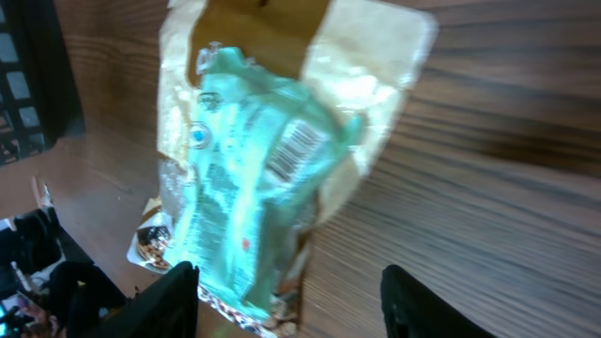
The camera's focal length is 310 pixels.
nearer item, the surface at (220, 21) vs the surface at (439, 187): surface at (439, 187)
the surface at (333, 314) depth (cm): 19.5
camera depth of the surface at (355, 306) (cm): 18.1
distance camera to the surface at (564, 39) (cm): 9.1
straight-line distance the surface at (577, 115) to the surface at (439, 187) (cm): 5.0
depth at the surface at (536, 48) (cm): 9.5
camera depth of the surface at (577, 115) (cm): 9.4
est. distance the surface at (333, 314) to the surface at (220, 21) (cm): 18.8
